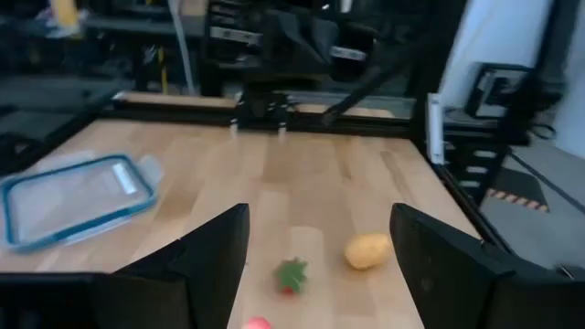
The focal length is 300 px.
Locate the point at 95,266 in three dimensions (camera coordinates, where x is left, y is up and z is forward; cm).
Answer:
(22.9, -11.3, 33.6)

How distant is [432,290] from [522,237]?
2093 millimetres

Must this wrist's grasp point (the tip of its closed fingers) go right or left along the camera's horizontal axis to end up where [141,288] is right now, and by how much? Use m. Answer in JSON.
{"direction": "left", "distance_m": 0.035}

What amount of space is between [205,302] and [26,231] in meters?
0.434

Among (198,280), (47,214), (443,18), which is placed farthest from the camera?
(443,18)

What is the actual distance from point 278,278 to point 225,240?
0.845 ft

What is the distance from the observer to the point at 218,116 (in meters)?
0.688

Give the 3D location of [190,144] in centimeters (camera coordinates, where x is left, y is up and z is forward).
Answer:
(21.0, 4.6, 59.3)

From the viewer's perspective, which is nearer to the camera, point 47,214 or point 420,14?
point 47,214

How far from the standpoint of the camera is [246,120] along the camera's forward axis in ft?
2.184

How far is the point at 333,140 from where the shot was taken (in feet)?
2.163

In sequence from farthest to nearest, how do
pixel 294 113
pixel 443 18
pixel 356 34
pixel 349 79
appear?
pixel 294 113
pixel 443 18
pixel 349 79
pixel 356 34

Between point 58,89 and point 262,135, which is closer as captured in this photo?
point 262,135

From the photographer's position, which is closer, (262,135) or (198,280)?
(198,280)

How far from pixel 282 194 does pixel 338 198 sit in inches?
3.56

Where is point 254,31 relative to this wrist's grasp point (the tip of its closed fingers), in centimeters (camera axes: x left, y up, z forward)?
(5.0, 15.4, 18.3)

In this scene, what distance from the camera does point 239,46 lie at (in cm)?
29.6

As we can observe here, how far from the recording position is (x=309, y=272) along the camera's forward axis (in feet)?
1.158

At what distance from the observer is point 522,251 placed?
5.242 feet

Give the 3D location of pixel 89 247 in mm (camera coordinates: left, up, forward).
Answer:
(252, -97, 358)

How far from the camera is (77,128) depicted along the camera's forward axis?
60.0cm

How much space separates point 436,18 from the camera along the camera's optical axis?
572mm

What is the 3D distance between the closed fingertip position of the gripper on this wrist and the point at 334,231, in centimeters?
31.8

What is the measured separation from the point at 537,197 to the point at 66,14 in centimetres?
332.0

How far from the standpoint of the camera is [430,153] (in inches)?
24.15

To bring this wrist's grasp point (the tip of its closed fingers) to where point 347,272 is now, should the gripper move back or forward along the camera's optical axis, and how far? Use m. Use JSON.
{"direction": "forward", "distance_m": 0.248}

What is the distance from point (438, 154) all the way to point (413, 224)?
577 millimetres
